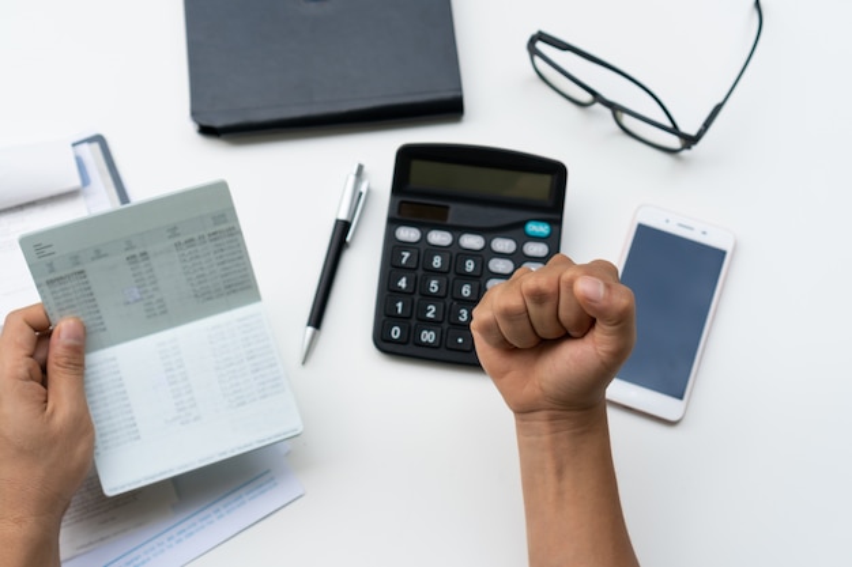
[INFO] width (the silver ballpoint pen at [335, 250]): 10 mm
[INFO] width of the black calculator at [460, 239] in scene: 97 mm
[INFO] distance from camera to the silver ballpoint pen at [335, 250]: 840 mm
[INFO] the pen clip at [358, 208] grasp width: 5 mm
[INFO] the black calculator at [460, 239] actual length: 162 mm
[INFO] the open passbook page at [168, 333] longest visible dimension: 169 mm
